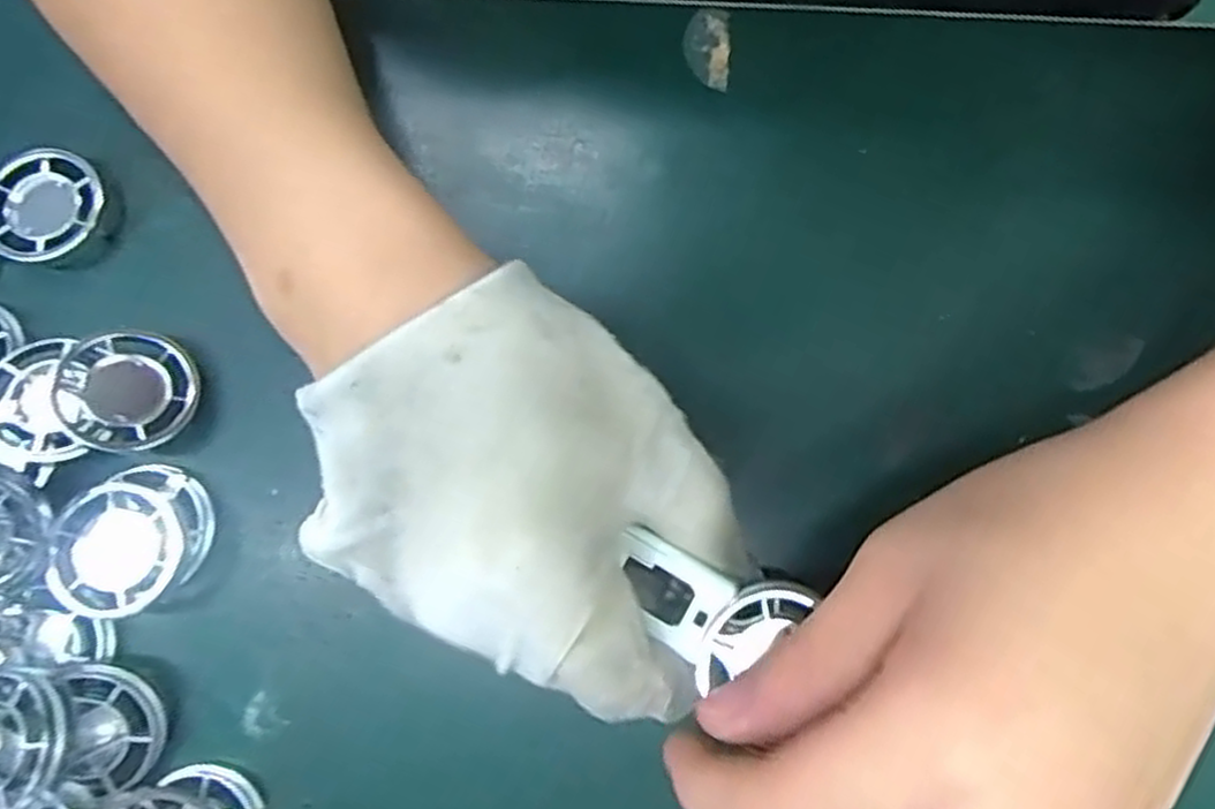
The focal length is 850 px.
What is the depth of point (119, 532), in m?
0.249
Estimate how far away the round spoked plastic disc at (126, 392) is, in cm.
26.4
